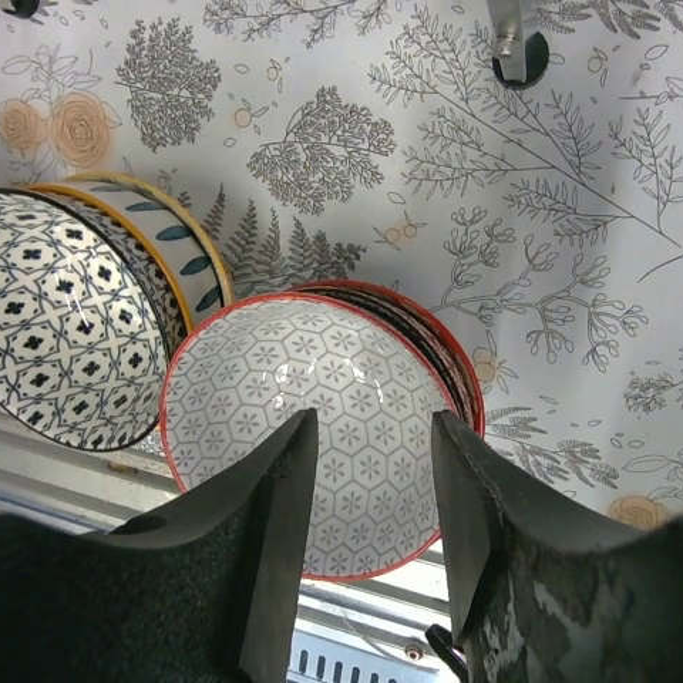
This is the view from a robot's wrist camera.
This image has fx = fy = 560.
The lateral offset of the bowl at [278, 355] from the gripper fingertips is four centimetres to the left.
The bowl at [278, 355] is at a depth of twenty-four centimetres.
